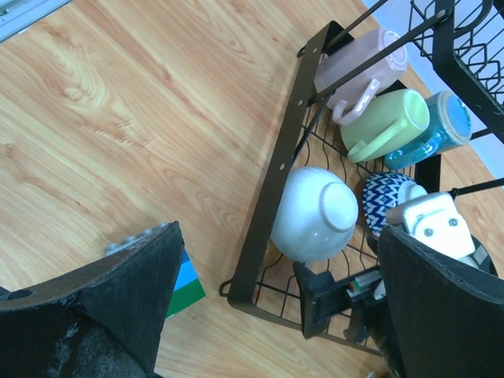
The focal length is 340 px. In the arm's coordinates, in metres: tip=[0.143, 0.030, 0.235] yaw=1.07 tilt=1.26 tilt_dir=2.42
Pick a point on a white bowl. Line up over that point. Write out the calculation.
White bowl: pixel (317, 212)
Where the gripper would land: (147, 267)
Offset right in the picture ≈ 0.147 m
Offset up in the picture ≈ 0.061 m
Picture right, in the arm's axes = (cos(yaw), sin(yaw)) = (cos(1.07), sin(1.07)) = (0.480, 0.877)
Picture up, in the arm's axes = (-sin(yaw), cos(yaw)) = (-0.877, 0.480)
Move = offset right · picture right + offset up · picture up = 0.147 · (0.480, 0.877) + 0.061 · (-0.877, 0.480) = (0.017, 0.158) m
New position = tip + move = (0.143, 0.030) + (0.017, 0.158) = (0.160, 0.188) m
Length of the move = √(0.017² + 0.158²) = 0.159 m
Lined up already (within 0.02 m)? 0.159 ≥ 0.02, so no
